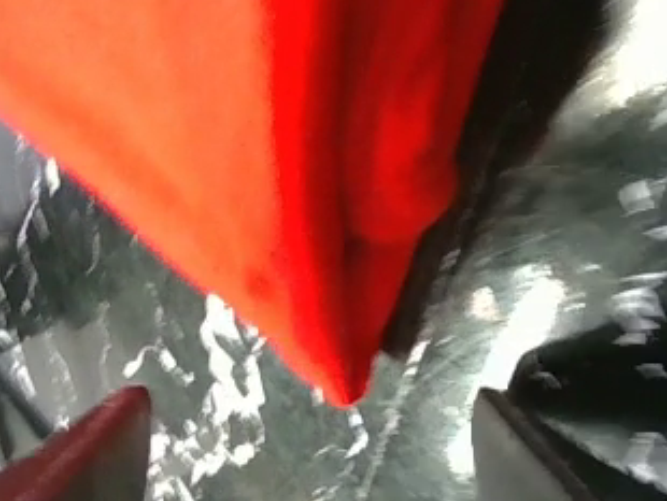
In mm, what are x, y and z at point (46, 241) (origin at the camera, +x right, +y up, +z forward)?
(-102, 3, 298)

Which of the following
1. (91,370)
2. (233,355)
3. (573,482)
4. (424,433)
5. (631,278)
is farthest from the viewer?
(91,370)

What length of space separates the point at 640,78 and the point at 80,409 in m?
0.306

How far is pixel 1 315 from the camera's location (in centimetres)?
38.9

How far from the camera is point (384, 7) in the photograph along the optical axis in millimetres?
102

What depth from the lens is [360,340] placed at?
0.147 metres

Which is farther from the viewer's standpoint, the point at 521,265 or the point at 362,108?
the point at 521,265

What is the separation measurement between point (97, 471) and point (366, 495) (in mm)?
105

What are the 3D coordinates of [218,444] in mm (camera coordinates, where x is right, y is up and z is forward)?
(-36, -61, 260)

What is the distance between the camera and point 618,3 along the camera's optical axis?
0.105 m

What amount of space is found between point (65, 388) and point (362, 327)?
253 mm

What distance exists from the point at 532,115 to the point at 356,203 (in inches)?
1.10

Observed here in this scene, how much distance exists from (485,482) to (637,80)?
0.069 metres

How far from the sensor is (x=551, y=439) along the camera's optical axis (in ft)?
0.377

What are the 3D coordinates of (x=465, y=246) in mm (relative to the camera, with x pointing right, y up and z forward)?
(22, 1, 142)

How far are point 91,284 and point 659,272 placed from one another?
8.23 inches

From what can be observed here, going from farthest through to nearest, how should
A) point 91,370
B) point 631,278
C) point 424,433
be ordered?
1. point 91,370
2. point 424,433
3. point 631,278

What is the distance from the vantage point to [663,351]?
0.398 ft

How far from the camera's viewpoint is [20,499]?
0.302 feet

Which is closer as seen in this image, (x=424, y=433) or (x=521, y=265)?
(x=521, y=265)

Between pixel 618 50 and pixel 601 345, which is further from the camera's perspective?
pixel 601 345

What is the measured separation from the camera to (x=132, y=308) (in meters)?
0.264

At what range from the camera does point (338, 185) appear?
12.0 cm
